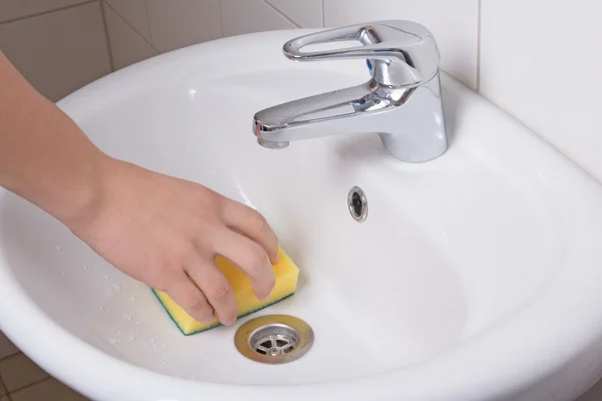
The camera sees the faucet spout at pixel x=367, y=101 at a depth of 935 millimeters.
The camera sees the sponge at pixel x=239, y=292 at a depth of 978 millimeters.
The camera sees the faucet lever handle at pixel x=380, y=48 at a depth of 898 millimeters.
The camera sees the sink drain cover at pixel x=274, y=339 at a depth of 996 millimeters.
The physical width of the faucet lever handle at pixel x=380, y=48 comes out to 41 millimeters.
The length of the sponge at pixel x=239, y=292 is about 103 millimeters.
